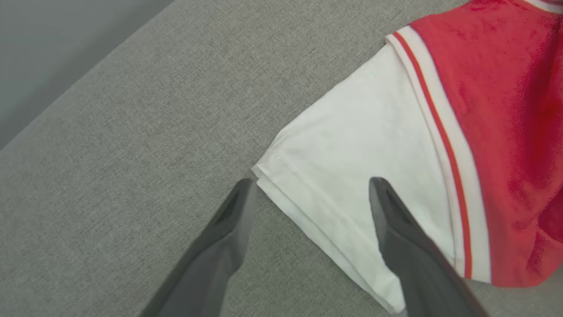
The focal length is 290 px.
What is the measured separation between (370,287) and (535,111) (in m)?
0.143

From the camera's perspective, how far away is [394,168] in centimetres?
17.2

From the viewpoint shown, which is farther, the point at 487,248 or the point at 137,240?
the point at 137,240

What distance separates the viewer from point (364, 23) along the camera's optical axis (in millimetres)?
194

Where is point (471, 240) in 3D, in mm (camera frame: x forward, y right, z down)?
(149, 106, 46)

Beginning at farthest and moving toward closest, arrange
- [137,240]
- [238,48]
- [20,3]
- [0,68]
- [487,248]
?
[0,68] → [20,3] → [238,48] → [137,240] → [487,248]

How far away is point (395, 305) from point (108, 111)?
0.742 feet

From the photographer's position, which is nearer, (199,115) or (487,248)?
(487,248)

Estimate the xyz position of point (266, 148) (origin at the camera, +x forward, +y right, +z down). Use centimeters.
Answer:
(18.3, -0.9, -0.6)

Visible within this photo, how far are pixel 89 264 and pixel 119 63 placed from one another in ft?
0.464

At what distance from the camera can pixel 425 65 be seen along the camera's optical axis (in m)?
0.175

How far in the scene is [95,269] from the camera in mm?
180

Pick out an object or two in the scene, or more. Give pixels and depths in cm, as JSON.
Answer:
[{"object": "white sleeve", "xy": [359, 153], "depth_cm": 17.5}]

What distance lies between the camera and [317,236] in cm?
16.9

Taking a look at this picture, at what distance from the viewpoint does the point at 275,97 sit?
0.621ft

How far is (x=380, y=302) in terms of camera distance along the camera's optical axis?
161 mm

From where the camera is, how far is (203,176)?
0.603 ft
